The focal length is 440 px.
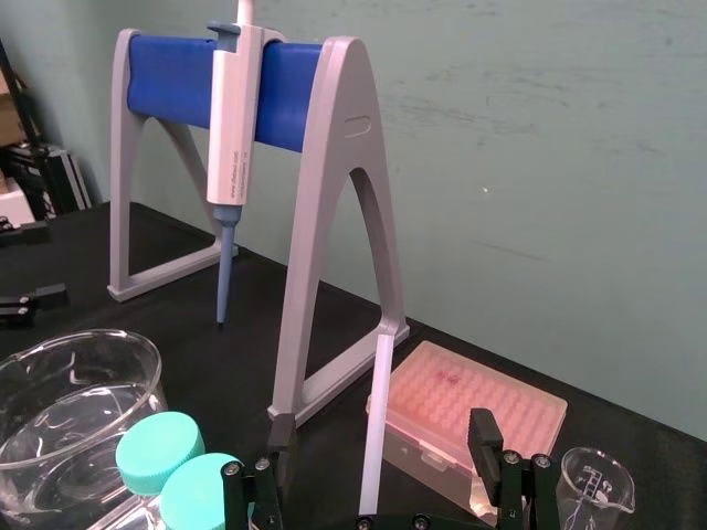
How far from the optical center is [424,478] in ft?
0.981

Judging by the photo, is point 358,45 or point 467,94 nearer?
point 358,45

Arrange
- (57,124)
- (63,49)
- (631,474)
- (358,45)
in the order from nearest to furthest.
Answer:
(358,45), (631,474), (63,49), (57,124)

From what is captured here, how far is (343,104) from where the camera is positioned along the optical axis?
0.269m

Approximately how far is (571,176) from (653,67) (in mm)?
145

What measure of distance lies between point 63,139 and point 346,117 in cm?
164.1

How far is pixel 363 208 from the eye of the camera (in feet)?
1.140

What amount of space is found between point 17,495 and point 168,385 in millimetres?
196

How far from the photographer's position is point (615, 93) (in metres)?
0.508

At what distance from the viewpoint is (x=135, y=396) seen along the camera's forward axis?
0.263 metres

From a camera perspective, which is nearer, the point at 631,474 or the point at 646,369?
the point at 631,474

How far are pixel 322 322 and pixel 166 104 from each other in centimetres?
25.9

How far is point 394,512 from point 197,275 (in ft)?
1.256

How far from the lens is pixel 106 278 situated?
54.1 cm

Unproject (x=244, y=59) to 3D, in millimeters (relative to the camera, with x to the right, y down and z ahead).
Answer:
(-74, -140, 284)

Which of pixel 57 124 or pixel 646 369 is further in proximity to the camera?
pixel 57 124

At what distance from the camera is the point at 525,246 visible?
2.140 ft

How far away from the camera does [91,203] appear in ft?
5.239

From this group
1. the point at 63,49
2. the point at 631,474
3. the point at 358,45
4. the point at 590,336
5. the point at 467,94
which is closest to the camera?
the point at 358,45

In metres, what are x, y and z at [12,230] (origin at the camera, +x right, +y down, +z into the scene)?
(-0.283, -0.034, 0.354)

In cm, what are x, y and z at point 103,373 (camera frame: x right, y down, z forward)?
(-15.8, 6.3, 26.8)

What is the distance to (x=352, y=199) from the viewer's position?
0.796 meters

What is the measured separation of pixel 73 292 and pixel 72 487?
387 mm
